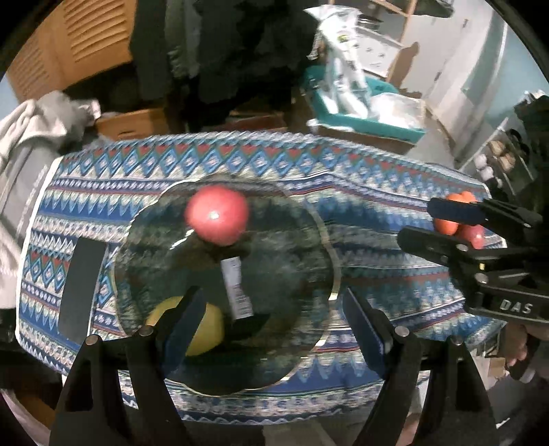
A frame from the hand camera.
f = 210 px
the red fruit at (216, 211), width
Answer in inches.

2.7 inches

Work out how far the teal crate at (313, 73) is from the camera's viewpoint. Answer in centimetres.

46.9 centimetres

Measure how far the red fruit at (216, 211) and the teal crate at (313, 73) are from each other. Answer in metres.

0.532 metres

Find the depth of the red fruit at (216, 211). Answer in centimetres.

20.8 centimetres

